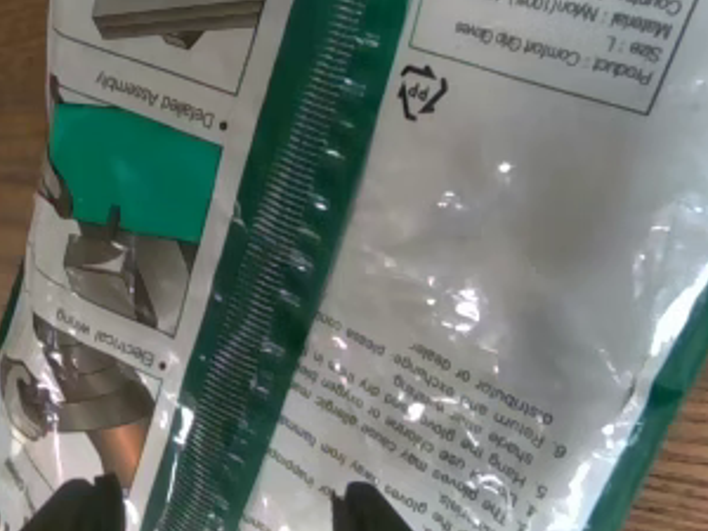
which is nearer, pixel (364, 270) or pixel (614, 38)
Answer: The nearer one is pixel (614, 38).
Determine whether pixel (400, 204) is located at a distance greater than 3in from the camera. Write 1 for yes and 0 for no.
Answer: 1
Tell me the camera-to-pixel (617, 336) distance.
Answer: 4.3in from the camera.
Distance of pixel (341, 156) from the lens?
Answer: The camera is 4.8in from pixel (341, 156).
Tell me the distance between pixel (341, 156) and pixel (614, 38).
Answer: Best guess: 1.6in.
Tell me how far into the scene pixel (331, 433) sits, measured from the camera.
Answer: Maybe 5.2in.
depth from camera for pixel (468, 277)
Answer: Somewhere near 4.6in.
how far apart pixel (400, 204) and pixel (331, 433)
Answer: They're about 1.6in apart.
